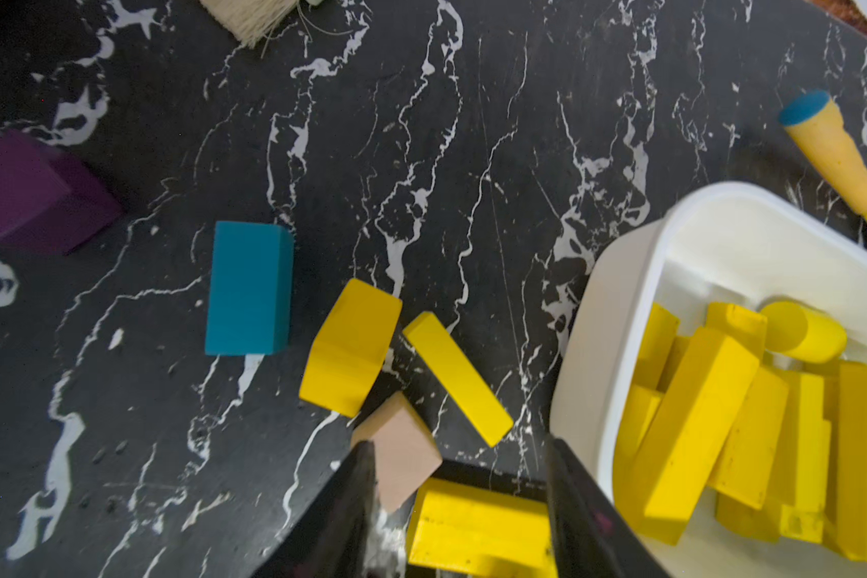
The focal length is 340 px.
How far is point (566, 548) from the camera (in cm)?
8.1
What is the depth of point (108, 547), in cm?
14.0
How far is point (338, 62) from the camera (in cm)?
18.0
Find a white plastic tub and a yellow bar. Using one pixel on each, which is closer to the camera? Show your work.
White plastic tub: at (736, 249), depth ~ 18.0 cm
Yellow bar: at (427, 333), depth ~ 14.9 cm
Depths: 14.9 < 18.0
Closer to the camera: yellow bar
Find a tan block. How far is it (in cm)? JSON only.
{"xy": [406, 453], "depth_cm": 14.2}
